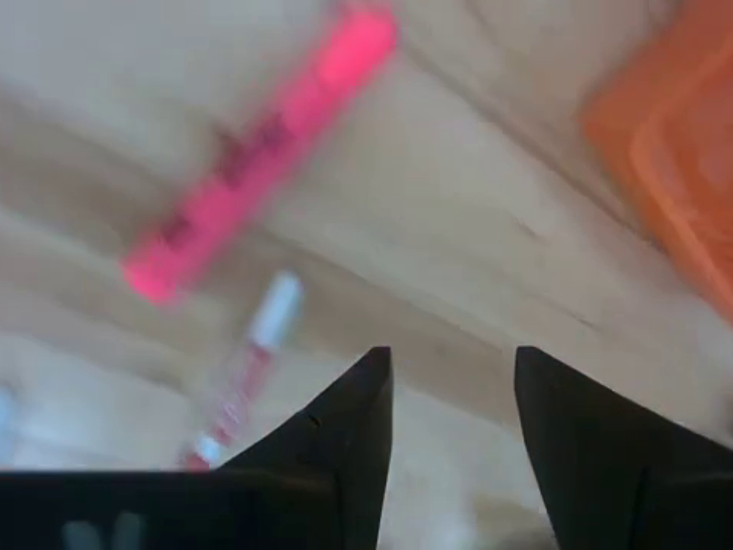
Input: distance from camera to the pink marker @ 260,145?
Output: 15.8 cm
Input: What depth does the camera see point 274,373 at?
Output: 21.3 cm
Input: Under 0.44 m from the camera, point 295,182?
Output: yes
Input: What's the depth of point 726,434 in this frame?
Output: 27.6 cm
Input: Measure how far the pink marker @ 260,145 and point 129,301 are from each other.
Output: 8.1 cm
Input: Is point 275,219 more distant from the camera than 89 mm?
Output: yes
